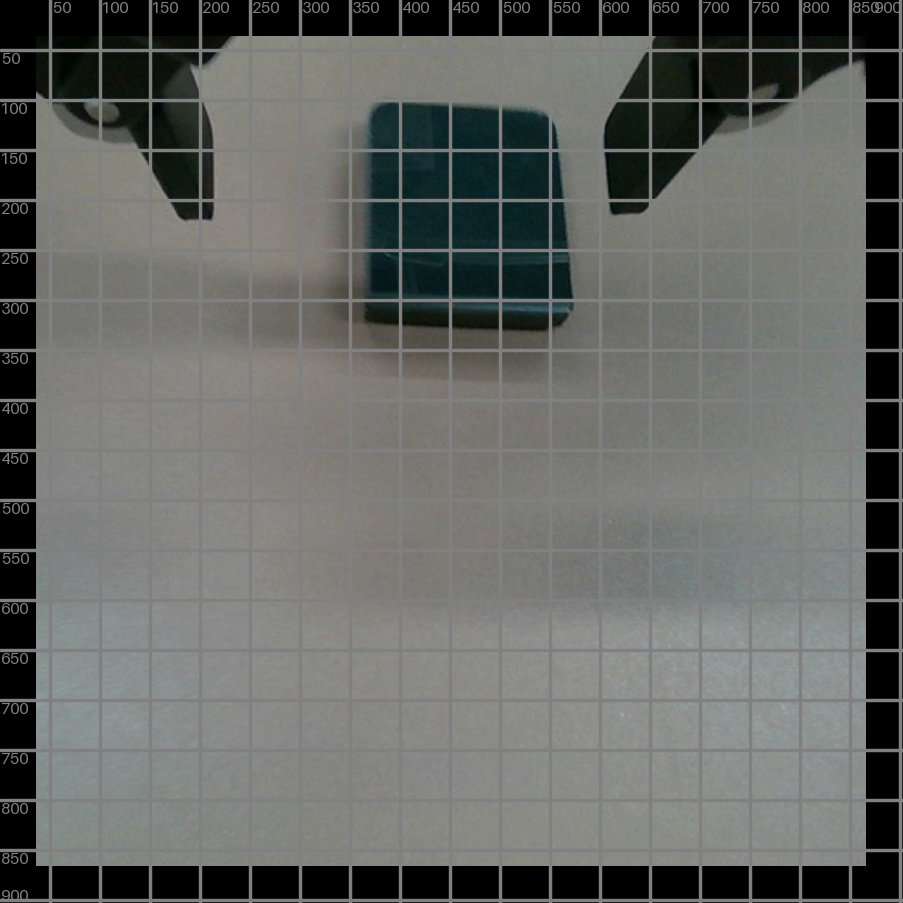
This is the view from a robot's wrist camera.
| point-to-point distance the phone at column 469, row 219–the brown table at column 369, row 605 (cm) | 13.4 |
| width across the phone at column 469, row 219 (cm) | 6.8 |
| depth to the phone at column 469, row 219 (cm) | 22.9 |
